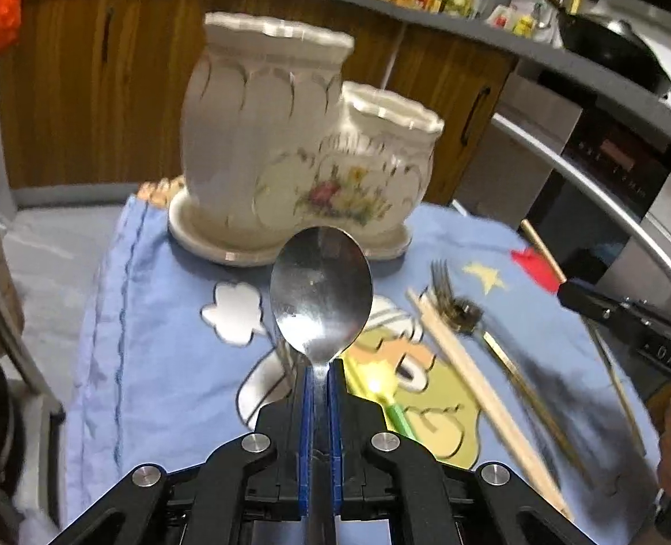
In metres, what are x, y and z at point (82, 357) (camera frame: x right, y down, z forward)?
(-0.133, 0.044, 0.148)

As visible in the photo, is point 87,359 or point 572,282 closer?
point 87,359

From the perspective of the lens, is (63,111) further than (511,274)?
Yes

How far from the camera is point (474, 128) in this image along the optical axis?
0.69m

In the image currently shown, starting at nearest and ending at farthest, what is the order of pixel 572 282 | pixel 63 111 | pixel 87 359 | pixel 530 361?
pixel 87 359
pixel 572 282
pixel 530 361
pixel 63 111

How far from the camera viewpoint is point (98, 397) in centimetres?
13.1

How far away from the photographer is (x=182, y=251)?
221mm

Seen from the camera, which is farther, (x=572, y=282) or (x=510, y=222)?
(x=510, y=222)

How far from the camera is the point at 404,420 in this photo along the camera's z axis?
0.566 ft

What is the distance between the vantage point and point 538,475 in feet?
0.54

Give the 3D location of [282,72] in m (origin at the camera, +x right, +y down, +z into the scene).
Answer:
(-0.024, -0.095, 0.148)

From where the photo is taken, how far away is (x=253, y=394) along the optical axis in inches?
6.55

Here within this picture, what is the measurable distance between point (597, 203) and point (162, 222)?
55.3 cm

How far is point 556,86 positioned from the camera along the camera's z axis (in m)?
0.54

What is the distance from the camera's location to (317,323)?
0.14 m

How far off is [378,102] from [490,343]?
199mm

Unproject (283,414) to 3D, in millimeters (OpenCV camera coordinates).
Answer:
(-14, 38, 90)

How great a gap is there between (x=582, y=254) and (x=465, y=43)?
55.6 cm

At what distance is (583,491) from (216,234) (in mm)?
302

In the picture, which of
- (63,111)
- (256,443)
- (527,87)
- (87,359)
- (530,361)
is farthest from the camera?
(63,111)

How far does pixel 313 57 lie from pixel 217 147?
2.59 inches

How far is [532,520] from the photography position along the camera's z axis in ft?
0.15

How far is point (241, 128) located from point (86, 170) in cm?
105.5
